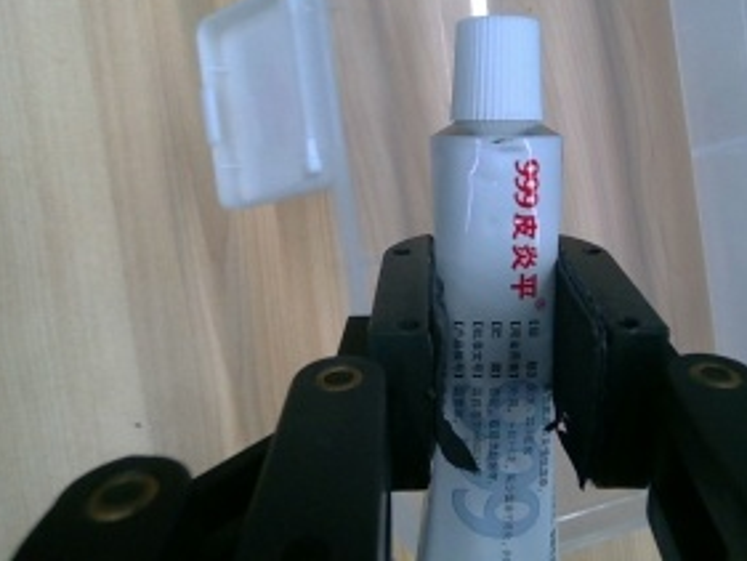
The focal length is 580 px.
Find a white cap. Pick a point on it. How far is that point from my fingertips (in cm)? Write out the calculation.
Where the fingertips would meet: at (488, 275), depth ≈ 11.2 cm
White cap: at (495, 81), depth ≈ 9.1 cm
Forward = object depth - fingertip depth = 9.1 - 11.2 = -2.1 cm
Right of the fingertips ≈ 0.0 cm
Down from the fingertips ≈ -3.2 cm
Straight-line distance = √(forward² + right² + down²) = √((-2.1)² + 0.0² + (-3.2)²) = 3.8 cm
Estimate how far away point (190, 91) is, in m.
0.253
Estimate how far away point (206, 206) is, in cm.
25.3
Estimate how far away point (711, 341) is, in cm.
31.9
